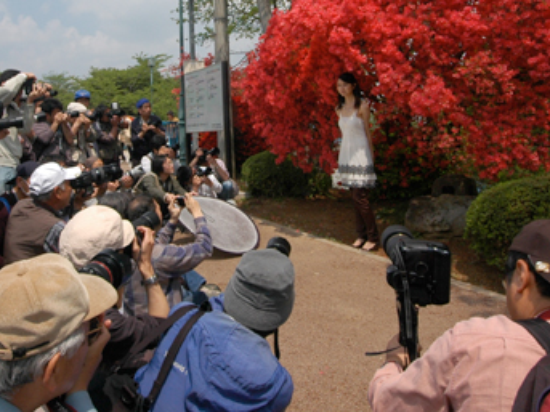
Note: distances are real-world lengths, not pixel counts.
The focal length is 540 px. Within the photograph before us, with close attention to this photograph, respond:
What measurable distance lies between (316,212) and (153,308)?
5556mm

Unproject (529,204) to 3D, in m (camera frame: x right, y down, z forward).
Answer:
(1.97, -0.01, 4.69)

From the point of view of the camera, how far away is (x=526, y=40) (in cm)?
523

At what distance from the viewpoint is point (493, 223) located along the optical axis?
15.8 feet

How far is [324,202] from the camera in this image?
8279 millimetres

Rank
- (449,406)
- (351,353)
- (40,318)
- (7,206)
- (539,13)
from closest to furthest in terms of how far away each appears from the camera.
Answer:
1. (40,318)
2. (449,406)
3. (7,206)
4. (351,353)
5. (539,13)

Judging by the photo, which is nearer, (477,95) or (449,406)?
(449,406)

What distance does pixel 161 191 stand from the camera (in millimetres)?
5296

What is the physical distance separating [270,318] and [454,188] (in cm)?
542

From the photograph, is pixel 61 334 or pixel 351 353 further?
pixel 351 353

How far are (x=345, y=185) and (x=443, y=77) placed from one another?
4.68ft

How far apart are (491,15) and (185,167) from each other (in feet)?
10.7

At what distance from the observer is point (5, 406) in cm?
118

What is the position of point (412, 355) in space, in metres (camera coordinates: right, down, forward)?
(0.43, 0.47, 1.82)

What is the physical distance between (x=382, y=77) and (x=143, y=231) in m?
3.52

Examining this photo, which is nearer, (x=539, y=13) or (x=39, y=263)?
(x=39, y=263)

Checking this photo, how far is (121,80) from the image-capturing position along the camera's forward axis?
125 ft

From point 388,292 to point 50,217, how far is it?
304 centimetres

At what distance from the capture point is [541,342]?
142cm

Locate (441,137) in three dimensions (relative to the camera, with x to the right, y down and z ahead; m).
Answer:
(1.56, -0.66, 5.55)

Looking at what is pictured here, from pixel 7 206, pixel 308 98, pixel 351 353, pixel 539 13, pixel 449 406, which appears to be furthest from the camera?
pixel 308 98

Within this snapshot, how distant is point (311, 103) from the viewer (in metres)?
6.69

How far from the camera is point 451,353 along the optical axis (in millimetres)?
1483
